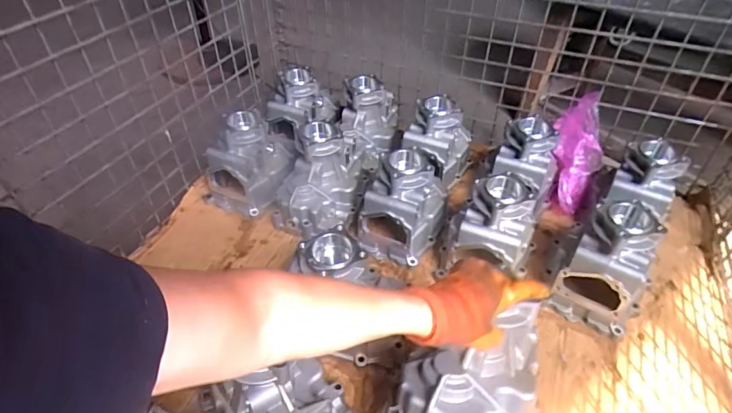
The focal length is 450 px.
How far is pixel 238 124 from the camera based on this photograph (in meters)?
1.017

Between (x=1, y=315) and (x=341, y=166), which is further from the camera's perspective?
(x=341, y=166)

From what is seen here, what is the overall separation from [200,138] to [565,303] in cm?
105.8

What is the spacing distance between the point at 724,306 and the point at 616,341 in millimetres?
247

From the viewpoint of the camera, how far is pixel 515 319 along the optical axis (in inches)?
21.76

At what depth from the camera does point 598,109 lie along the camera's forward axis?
1.036 meters

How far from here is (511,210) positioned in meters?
0.805

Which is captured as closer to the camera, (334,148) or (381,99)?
(334,148)

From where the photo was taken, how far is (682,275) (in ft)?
3.030

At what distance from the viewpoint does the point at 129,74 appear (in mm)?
851

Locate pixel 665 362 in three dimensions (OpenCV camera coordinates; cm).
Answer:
(52.3, 27.2, 77.8)

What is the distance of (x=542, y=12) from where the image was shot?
100.2 centimetres

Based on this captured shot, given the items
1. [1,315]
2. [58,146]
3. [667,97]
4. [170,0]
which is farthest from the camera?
[667,97]

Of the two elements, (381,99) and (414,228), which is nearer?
(414,228)

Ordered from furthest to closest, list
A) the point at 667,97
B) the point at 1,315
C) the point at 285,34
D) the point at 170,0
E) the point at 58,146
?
the point at 285,34 → the point at 667,97 → the point at 170,0 → the point at 58,146 → the point at 1,315

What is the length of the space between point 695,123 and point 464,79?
0.527 m

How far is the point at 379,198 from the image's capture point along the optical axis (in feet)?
2.906

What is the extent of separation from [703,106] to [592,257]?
1.606 ft

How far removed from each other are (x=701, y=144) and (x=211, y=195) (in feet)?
3.721

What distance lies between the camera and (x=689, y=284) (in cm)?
91.0

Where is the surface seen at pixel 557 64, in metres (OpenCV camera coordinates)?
(0.450, -0.332, 1.048)

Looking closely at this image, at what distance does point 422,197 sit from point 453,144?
0.840 ft

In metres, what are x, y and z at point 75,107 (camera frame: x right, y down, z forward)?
(-0.478, -0.163, 0.735)
